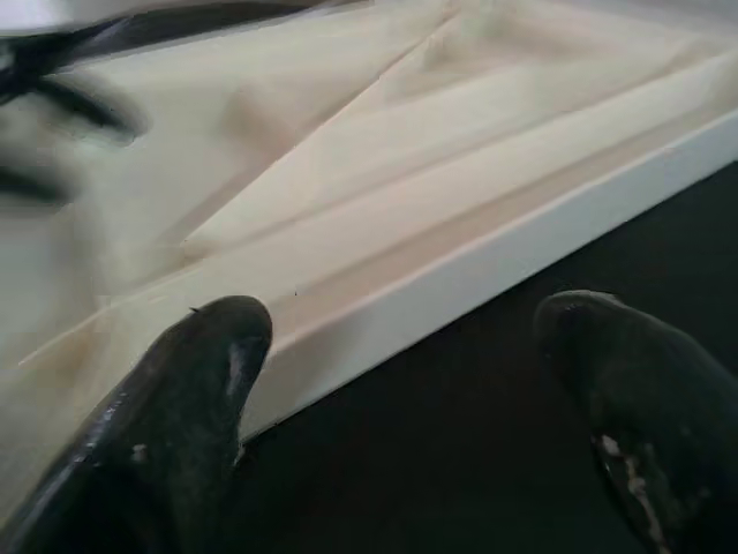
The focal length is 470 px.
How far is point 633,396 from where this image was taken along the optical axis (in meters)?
0.07

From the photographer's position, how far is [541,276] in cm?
18.9

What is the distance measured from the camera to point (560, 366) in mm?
90

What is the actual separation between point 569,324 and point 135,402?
0.07 metres

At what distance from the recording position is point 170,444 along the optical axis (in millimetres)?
61

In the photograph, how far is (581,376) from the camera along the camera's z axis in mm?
83

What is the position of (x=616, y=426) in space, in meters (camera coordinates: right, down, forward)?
(0.038, 0.024, 0.071)

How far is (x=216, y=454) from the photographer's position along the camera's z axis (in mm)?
71

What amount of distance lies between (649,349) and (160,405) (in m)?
0.07

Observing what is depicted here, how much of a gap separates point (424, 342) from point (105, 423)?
122 millimetres

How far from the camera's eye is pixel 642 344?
0.235 ft

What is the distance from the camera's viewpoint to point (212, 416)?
2.74 inches

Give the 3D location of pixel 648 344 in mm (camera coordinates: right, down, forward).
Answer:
(43, 11, 71)

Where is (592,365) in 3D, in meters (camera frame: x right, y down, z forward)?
(0.038, 0.016, 0.080)

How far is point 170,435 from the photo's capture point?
61mm
